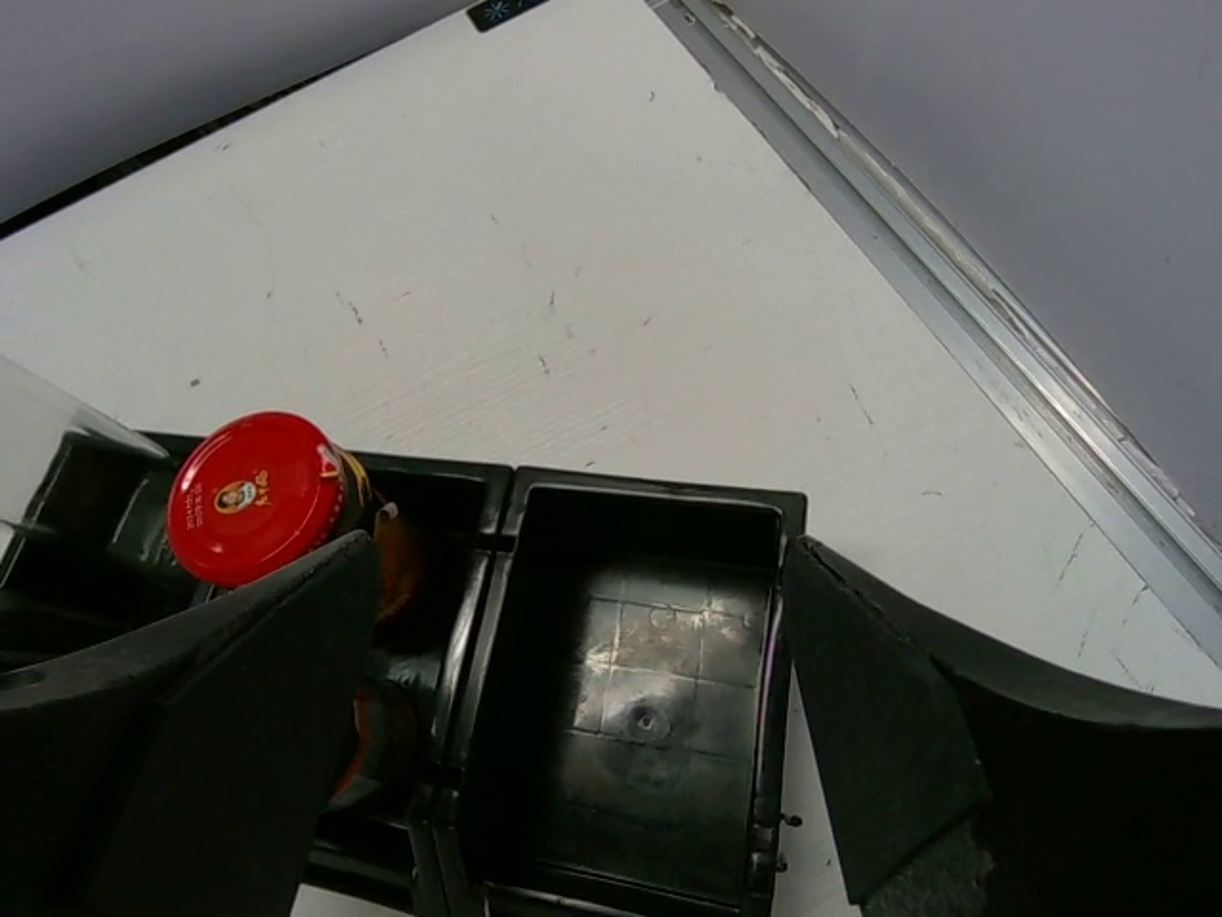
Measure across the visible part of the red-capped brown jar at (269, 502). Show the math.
Physical span ≈ 9.3 cm
Endpoints: (174, 483), (415, 533)
Span in the image = √((415 − 174)² + (533 − 483)²) = 246 px
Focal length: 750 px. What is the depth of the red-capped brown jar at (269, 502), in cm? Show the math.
Depth = focal length × physical span / span in the image = 750 × 9.3 / 246 = 28.4 cm
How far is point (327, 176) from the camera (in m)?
0.523
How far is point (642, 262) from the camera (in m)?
0.443
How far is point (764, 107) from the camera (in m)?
0.493
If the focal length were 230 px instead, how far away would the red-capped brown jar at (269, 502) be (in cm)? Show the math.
Depth = focal length × physical span / span in the image = 230 × 9.3 / 246 = 8.7 cm
